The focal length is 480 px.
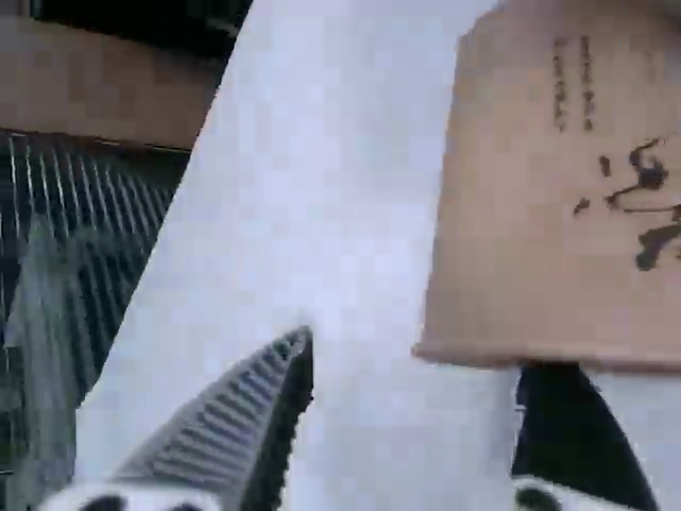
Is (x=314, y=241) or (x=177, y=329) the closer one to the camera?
(x=314, y=241)

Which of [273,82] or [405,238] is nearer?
[405,238]

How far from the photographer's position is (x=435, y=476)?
7.30 inches

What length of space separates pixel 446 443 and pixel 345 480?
0.197ft

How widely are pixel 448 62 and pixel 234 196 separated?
16.9 centimetres

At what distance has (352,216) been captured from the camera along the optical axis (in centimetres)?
23.5

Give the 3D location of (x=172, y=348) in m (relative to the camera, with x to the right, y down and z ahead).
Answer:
(-0.125, 0.069, 0.360)

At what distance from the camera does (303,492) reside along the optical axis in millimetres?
238

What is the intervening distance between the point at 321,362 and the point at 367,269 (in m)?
0.053

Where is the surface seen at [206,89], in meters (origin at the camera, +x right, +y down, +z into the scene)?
(-0.347, -0.435, 1.258)

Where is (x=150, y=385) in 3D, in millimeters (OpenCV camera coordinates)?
(-149, 102, 381)

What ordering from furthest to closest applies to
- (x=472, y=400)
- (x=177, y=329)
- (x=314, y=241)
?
(x=177, y=329) → (x=314, y=241) → (x=472, y=400)

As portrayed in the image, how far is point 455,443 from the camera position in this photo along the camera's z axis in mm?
181

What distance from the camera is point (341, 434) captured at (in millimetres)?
224

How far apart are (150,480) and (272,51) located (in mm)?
280

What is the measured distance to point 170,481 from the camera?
0.080 m

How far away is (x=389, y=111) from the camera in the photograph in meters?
0.225

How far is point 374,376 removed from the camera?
213 millimetres

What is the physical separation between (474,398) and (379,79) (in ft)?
0.498

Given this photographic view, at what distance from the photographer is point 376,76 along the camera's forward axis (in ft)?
0.771

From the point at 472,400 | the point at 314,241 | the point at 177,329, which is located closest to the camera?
the point at 472,400

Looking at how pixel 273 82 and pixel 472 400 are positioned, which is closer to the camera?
pixel 472 400

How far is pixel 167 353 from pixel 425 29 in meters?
0.286
